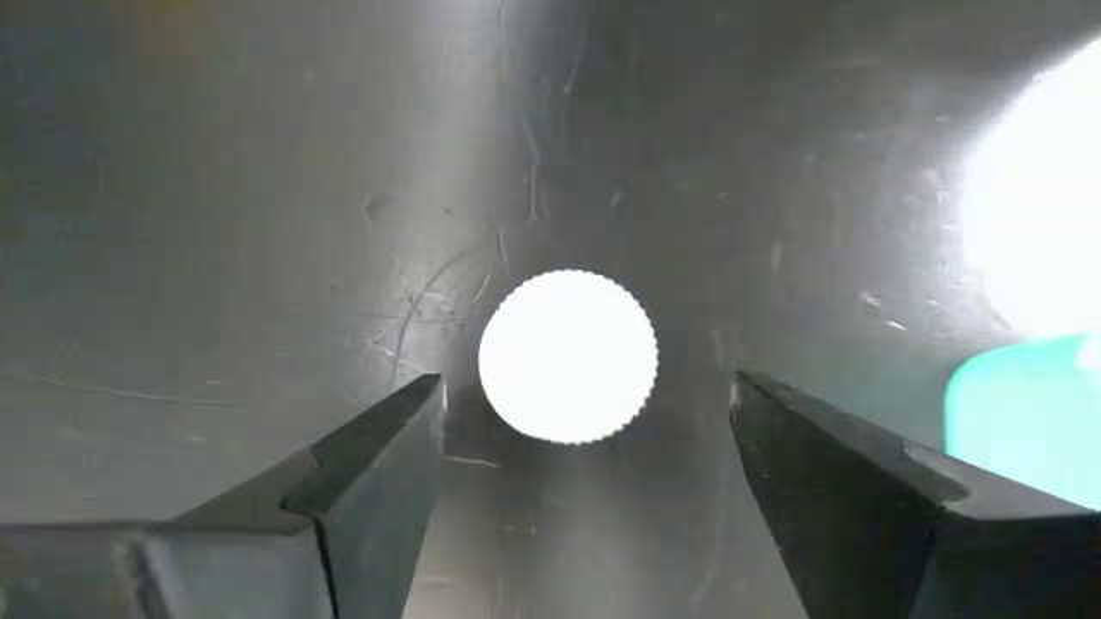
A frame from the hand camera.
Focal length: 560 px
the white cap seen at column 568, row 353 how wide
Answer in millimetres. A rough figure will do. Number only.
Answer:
34
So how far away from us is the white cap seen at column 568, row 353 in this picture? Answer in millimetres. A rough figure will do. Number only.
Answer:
105
